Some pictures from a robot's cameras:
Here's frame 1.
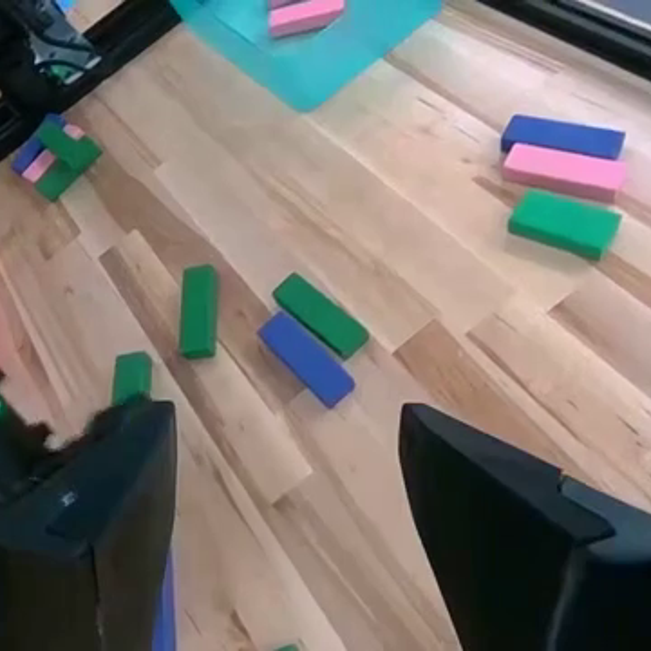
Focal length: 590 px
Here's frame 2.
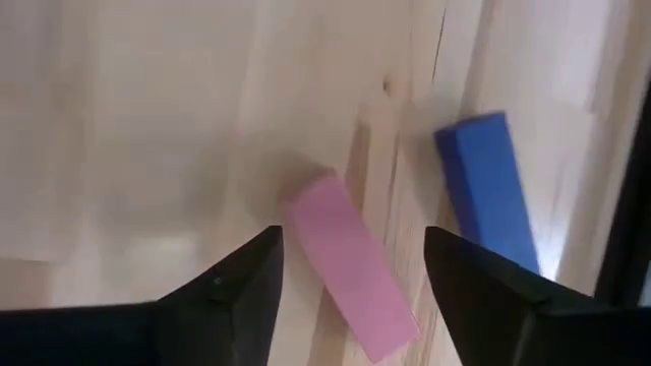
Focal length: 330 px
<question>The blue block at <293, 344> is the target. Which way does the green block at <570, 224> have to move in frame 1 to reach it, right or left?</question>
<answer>left</answer>
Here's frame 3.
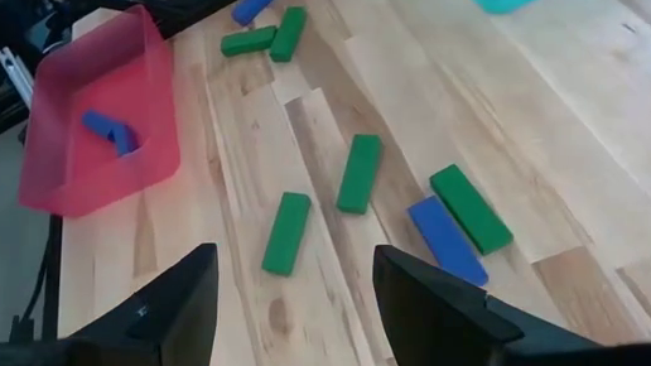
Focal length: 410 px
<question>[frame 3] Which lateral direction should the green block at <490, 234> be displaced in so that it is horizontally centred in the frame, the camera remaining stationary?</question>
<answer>left</answer>
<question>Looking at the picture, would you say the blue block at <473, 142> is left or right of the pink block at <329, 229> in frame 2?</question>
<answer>right</answer>
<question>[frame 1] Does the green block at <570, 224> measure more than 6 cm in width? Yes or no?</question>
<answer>no</answer>
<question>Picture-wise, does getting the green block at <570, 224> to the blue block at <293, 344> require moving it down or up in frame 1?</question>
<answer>down</answer>
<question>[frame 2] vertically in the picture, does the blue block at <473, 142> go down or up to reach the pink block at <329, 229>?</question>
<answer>down</answer>
